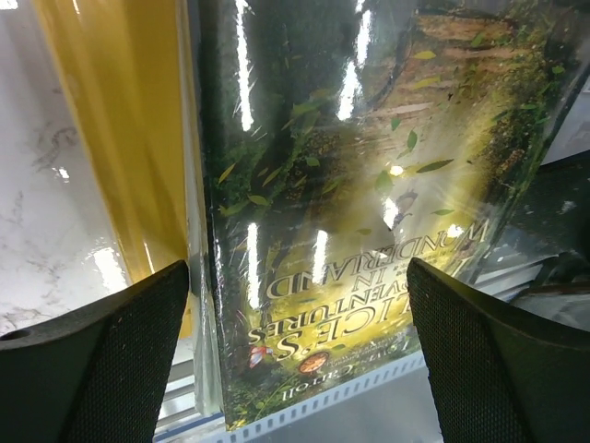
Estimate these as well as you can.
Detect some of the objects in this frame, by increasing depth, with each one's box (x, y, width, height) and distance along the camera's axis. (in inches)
- green illustrated book: [197, 0, 380, 429], 4.1 in
- yellow book: [34, 0, 153, 282], 4.4 in

